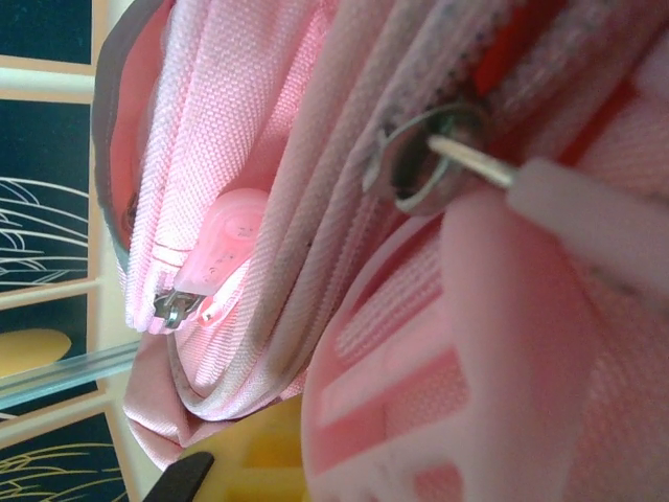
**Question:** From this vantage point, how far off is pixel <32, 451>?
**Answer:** It's about 701 mm away.

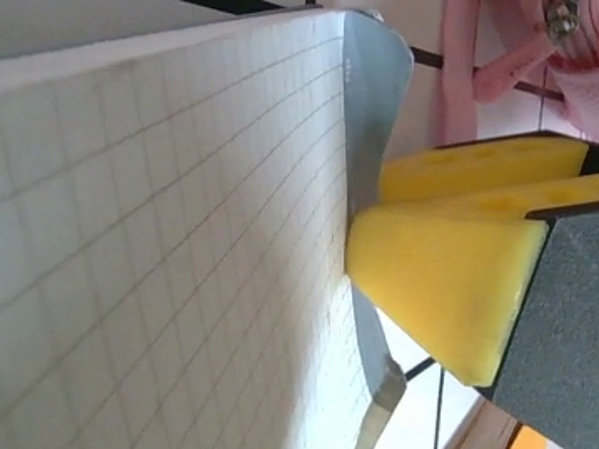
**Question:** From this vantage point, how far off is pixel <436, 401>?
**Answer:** It's about 237 mm away.

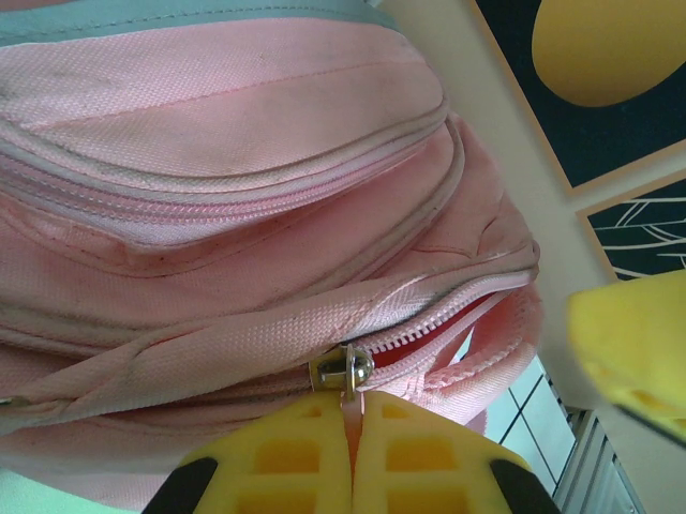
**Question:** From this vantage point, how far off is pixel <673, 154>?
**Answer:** It's about 487 mm away.

